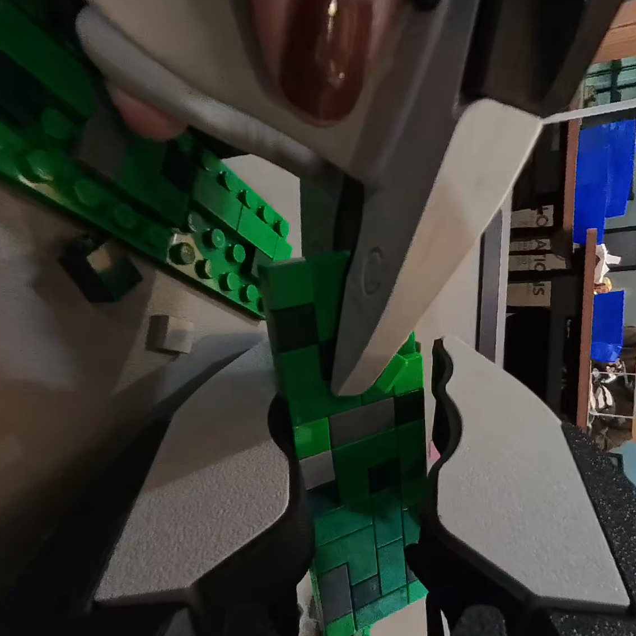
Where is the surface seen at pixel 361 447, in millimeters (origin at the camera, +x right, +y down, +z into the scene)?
(11, 30, 99)

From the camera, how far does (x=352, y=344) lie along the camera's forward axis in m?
0.083

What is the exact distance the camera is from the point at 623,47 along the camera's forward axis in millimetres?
2282

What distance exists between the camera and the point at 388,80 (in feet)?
0.215

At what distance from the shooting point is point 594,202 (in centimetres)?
152.8

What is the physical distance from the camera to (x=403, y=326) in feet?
0.254

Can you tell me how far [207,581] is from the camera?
0.061 m

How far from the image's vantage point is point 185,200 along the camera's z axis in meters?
0.110

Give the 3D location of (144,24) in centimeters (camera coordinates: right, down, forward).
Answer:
(-1.9, -3.3, 6.0)

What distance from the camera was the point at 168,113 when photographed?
0.278 feet

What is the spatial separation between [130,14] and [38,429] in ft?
0.223

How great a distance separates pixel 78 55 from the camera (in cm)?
9.1

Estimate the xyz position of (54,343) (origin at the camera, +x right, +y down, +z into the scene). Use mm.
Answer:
(-48, 6, 90)
